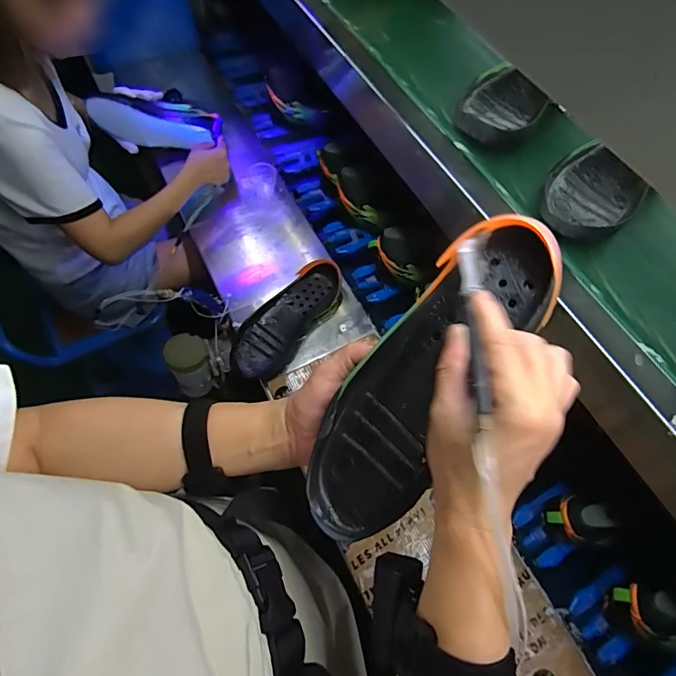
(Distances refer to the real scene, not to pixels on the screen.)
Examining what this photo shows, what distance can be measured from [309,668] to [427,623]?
12.3cm

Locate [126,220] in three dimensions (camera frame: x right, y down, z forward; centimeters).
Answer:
(-37.1, -21.1, 81.7)

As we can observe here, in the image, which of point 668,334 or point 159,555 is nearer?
point 159,555

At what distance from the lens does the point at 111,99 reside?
890mm

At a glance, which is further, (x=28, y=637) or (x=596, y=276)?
(x=596, y=276)

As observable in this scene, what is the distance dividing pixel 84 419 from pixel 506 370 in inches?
13.57

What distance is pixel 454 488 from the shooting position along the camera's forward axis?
0.268m

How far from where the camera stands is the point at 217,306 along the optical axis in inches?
30.71

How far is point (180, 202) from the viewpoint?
87.0 cm

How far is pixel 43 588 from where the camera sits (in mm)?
198

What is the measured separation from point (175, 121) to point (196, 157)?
14.9cm

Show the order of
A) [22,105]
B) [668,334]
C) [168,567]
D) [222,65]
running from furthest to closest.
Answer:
1. [222,65]
2. [22,105]
3. [668,334]
4. [168,567]

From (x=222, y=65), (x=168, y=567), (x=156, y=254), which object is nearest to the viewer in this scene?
(x=168, y=567)

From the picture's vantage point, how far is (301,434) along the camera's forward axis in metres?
0.386

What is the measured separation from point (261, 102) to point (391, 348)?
1040 mm

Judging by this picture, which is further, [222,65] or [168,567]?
[222,65]

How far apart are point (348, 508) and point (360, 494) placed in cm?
1.4

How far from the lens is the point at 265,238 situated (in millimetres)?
921

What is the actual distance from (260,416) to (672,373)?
37.2 centimetres

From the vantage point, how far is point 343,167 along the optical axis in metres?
0.882

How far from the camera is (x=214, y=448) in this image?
1.300 feet

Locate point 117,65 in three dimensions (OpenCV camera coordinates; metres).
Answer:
(-0.532, -0.664, 1.115)

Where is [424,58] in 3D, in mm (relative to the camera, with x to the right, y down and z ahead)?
(121, -386, 596)
